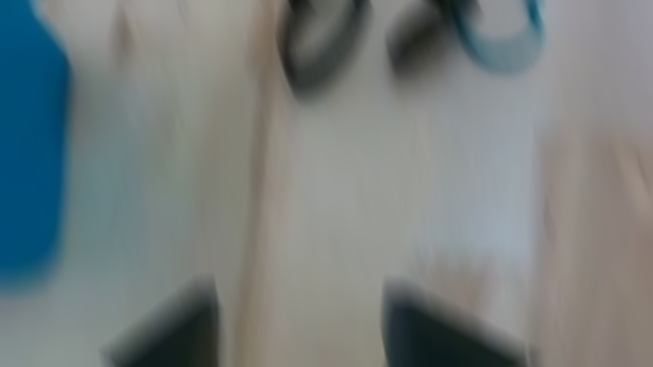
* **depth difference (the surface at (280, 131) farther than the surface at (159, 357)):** 14.2 cm
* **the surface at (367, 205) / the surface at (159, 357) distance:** 13.8 cm
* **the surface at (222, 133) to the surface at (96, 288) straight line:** 8.1 cm
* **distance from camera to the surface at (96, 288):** 20.5 cm
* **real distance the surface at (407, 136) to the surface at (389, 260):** 4.7 cm
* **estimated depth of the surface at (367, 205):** 20.3 cm
